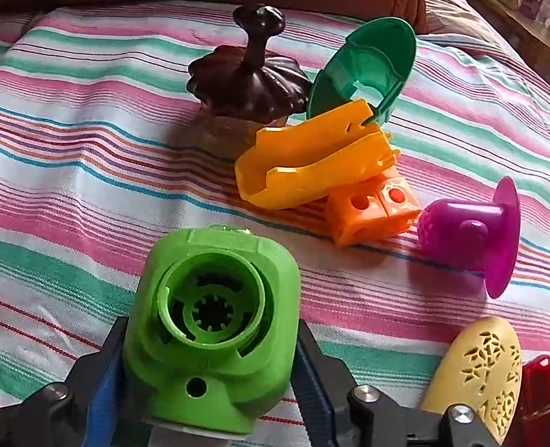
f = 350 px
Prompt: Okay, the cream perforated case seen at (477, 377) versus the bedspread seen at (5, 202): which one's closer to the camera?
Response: The cream perforated case.

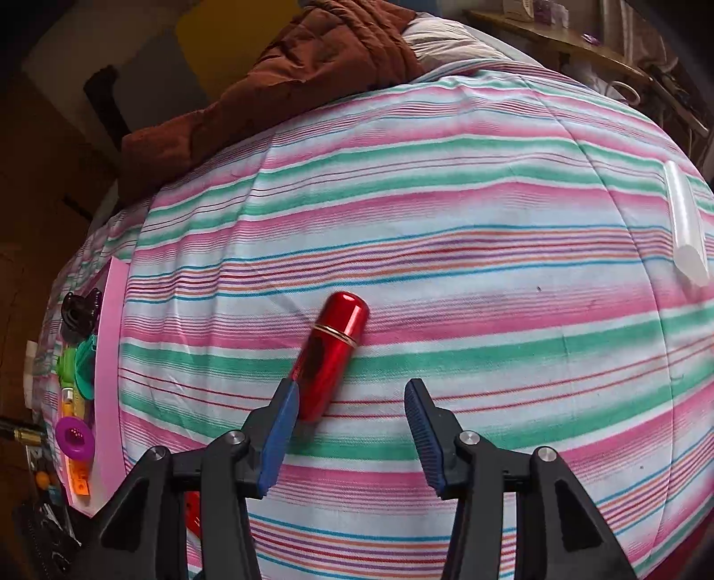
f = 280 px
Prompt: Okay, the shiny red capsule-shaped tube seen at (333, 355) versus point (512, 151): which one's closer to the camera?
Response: The shiny red capsule-shaped tube seen at (333, 355).

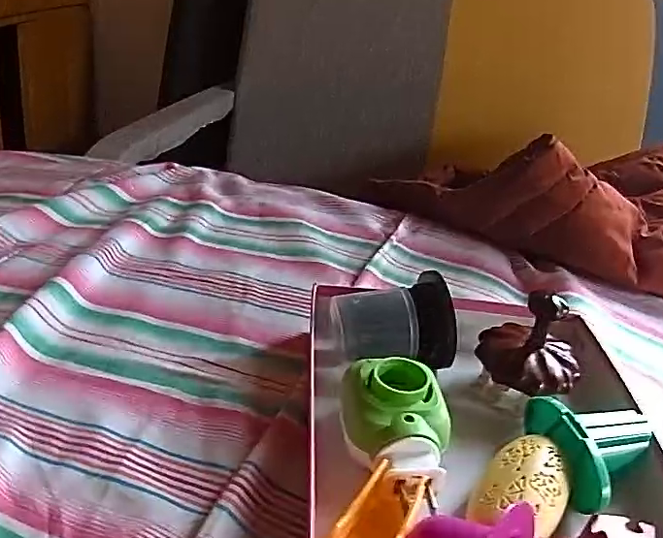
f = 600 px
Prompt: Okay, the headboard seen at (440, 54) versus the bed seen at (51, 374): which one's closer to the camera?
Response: The bed.

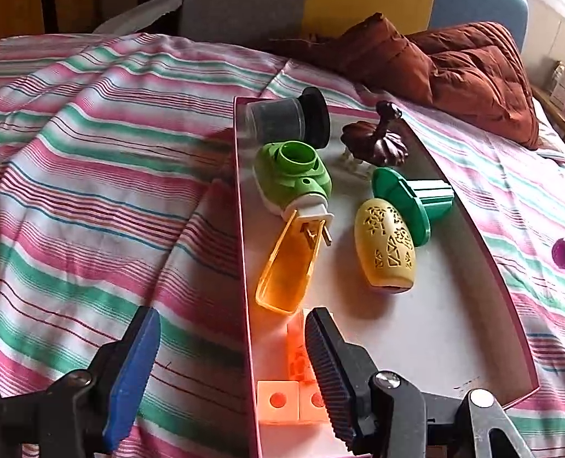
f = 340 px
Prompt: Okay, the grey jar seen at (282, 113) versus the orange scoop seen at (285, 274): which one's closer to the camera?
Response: The orange scoop.

